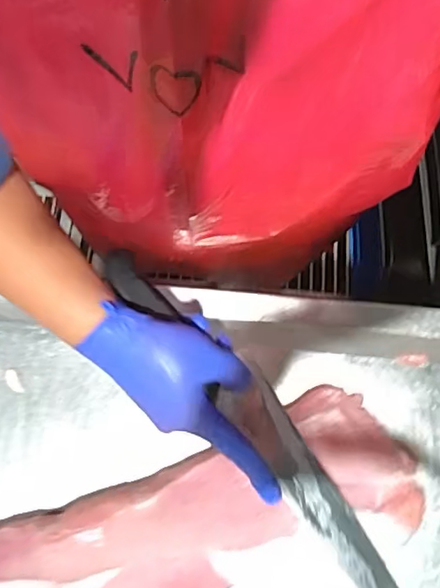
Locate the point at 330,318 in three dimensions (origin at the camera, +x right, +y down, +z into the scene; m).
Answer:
(0.100, 0.017, 0.533)

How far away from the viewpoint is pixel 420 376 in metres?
0.56

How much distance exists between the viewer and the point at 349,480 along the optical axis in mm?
506

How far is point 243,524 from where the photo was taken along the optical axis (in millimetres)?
485

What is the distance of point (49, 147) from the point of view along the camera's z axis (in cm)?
31.6

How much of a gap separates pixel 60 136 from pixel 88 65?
0.06 meters

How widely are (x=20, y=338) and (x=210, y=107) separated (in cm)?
36.1

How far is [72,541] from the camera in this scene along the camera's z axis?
49.3 centimetres

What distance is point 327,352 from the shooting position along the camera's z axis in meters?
0.56

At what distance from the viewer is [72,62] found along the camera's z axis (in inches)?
9.86

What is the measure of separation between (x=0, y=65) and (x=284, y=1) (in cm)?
13.9

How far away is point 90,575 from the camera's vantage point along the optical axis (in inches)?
18.89

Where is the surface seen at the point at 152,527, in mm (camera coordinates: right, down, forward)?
(-60, 189, 492)

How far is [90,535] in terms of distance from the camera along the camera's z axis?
0.49 m

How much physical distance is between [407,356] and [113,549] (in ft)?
1.03

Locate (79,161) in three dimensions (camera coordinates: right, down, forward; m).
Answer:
(-0.089, -0.085, 0.330)

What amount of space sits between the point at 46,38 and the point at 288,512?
400 mm
